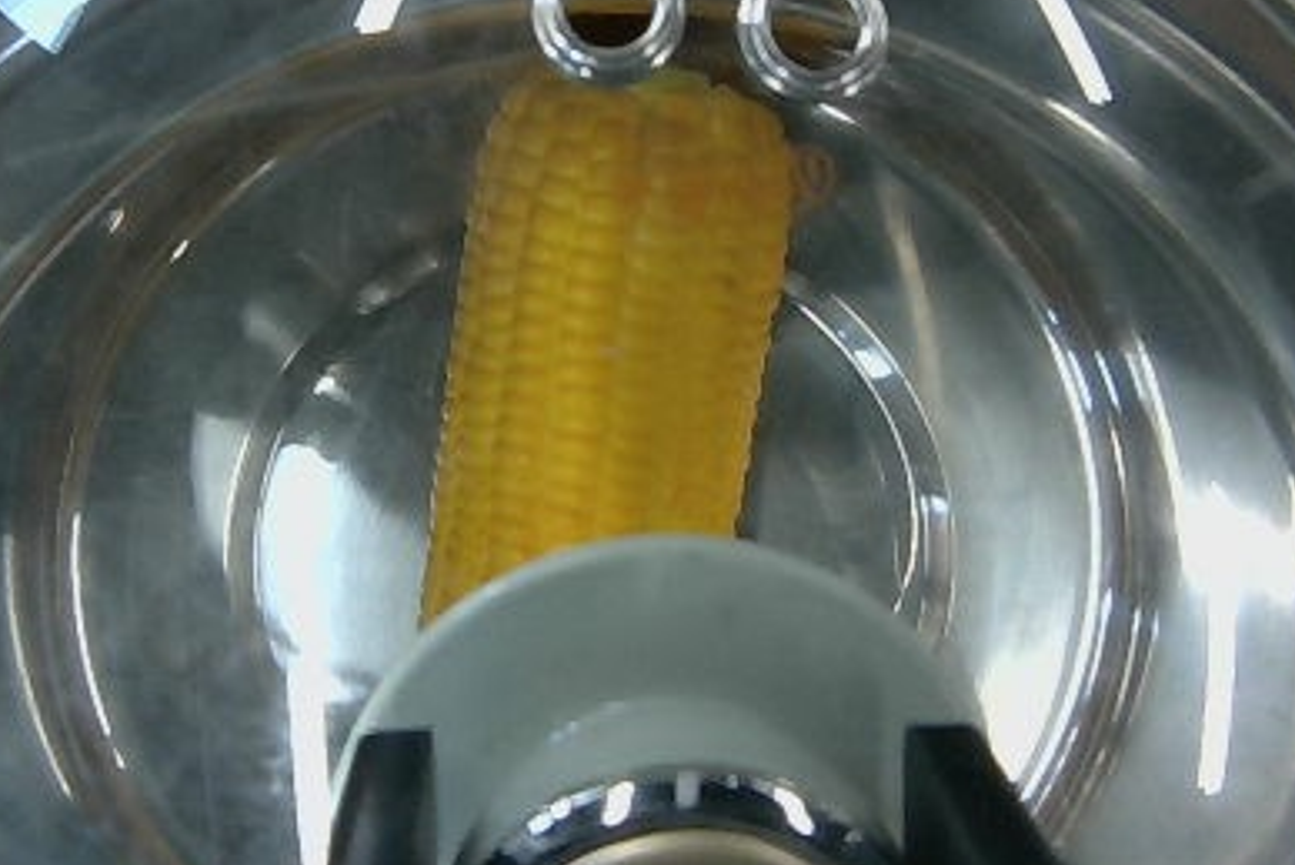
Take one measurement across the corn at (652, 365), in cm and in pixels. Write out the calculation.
Real size ≈ 5.0 cm
Endpoints: (453, 328), (761, 385)
Size in the image = √((761 - 453)² + (385 - 328)²) = 313 px
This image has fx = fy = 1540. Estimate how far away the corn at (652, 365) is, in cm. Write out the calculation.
Depth = focal length × real size / size in the image = 1540 × 5.0 / 313 = 24.6 cm
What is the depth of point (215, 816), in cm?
25.8
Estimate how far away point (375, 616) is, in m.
0.28
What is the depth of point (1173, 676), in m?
0.25
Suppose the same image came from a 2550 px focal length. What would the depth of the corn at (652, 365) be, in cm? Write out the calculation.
Depth = focal length × real size / size in the image = 2550 × 5.0 / 313 = 40.7 cm
